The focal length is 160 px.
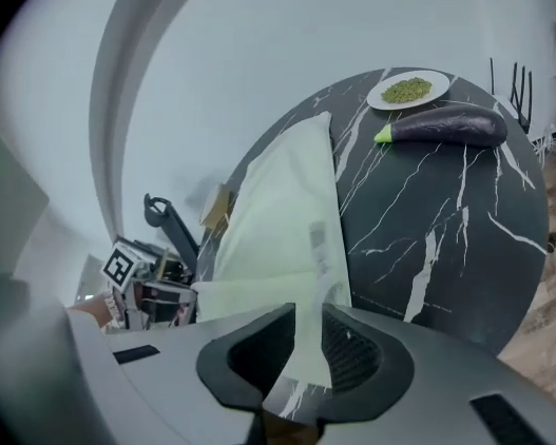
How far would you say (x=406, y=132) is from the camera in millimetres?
142

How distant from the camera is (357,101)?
0.281 metres

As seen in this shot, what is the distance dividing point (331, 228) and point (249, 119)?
697 millimetres

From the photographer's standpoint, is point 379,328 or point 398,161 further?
point 398,161

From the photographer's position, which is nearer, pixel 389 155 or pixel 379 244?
pixel 379 244

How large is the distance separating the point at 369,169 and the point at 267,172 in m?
0.255

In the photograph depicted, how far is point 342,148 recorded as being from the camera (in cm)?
24.4

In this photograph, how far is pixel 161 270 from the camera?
1.433 m

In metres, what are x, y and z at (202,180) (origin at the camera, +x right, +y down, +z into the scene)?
(-0.492, -0.266, 0.993)

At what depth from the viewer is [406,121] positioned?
0.138 metres

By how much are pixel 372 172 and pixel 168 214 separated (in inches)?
38.75

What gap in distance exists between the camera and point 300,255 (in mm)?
203

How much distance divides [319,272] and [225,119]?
2.578 ft

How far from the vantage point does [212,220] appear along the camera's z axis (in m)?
0.507

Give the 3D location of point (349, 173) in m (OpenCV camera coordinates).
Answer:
(0.101, -0.072, 0.208)

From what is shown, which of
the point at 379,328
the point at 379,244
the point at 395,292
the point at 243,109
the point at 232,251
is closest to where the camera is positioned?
the point at 379,328

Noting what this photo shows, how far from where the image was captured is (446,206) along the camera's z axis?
0.099m
